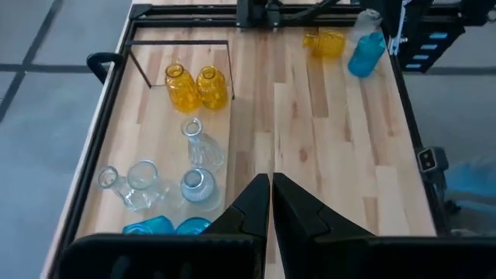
What's the actual width across the blue vase near (370, 46)? 62 mm
What's the actual width across the yellow vase near (180, 82)? 55 mm
Q: distance between the yellow vase near (180, 82) and the blue vase near (370, 46)? 444 mm
The yellow vase near (180, 82) or the blue vase near (370, 46), farther from camera? the blue vase
